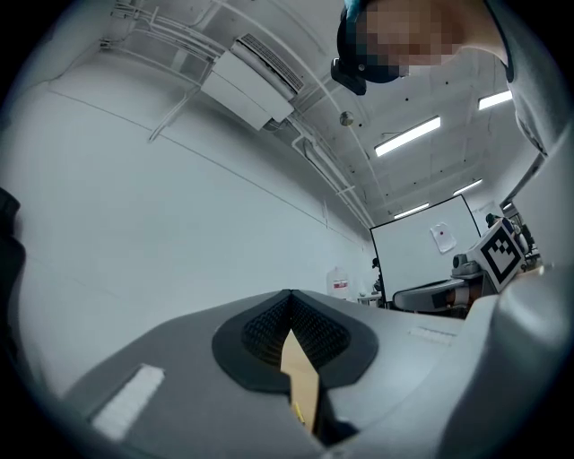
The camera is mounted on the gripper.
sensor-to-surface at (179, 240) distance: 0.69 meters.
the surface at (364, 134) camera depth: 2.04 meters.
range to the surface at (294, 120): 1.33 meters.
